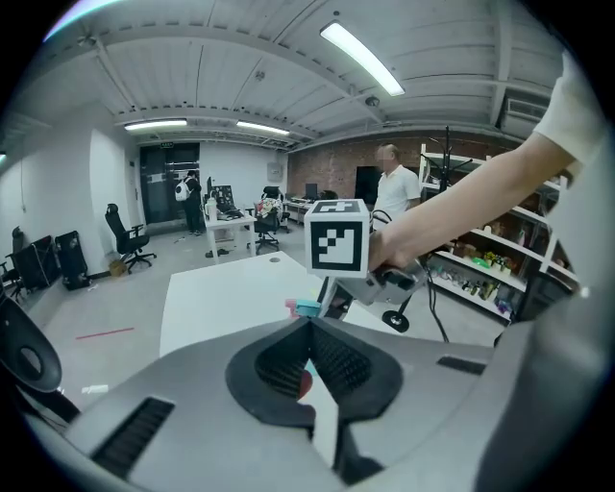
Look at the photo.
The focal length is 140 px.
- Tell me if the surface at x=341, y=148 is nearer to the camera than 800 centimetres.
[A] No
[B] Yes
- [B] Yes
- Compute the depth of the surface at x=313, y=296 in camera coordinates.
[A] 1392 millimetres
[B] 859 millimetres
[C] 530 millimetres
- [C] 530 millimetres
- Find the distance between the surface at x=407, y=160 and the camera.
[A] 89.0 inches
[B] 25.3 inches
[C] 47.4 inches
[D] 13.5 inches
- [A] 89.0 inches
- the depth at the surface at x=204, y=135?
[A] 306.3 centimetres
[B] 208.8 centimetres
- [A] 306.3 centimetres
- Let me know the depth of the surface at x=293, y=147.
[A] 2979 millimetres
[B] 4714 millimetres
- [B] 4714 millimetres
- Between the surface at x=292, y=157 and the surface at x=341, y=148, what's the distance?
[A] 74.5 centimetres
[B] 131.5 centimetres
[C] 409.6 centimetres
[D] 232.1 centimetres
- [D] 232.1 centimetres
